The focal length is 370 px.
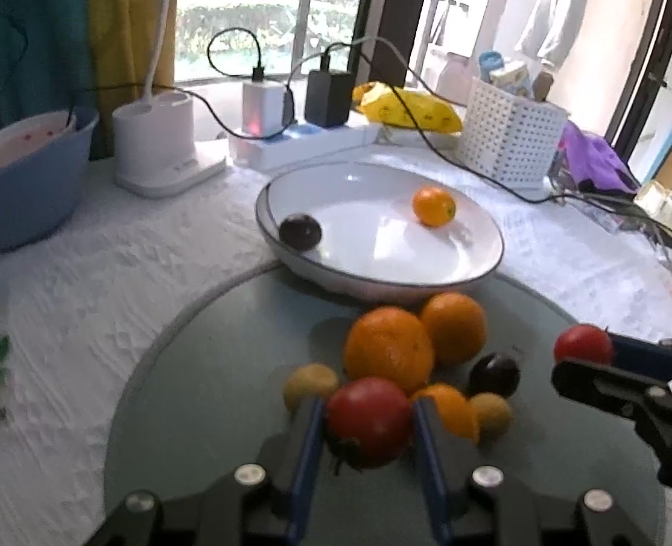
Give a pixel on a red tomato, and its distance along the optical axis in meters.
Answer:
(368, 422), 0.106 meters

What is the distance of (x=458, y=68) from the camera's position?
73.55 inches

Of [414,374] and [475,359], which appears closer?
[414,374]

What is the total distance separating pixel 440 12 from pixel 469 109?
1947 millimetres

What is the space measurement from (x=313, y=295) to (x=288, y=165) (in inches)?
7.84

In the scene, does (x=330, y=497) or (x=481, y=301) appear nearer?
(x=330, y=497)

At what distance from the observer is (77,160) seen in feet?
0.756

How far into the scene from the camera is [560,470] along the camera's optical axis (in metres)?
0.145

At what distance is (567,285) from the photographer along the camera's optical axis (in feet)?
0.896

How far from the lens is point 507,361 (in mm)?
169

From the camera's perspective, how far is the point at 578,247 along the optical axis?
325 millimetres

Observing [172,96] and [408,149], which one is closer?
[172,96]

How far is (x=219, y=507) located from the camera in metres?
0.064

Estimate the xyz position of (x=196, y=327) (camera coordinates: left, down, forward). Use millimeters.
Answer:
(78, 29, 195)

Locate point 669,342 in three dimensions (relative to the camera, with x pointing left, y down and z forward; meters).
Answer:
(-0.163, 0.029, 0.124)

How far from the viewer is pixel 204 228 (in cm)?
27.1

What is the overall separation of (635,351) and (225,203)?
307 mm

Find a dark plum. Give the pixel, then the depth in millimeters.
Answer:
[494, 373], 166 millimeters

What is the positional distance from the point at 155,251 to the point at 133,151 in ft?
0.421
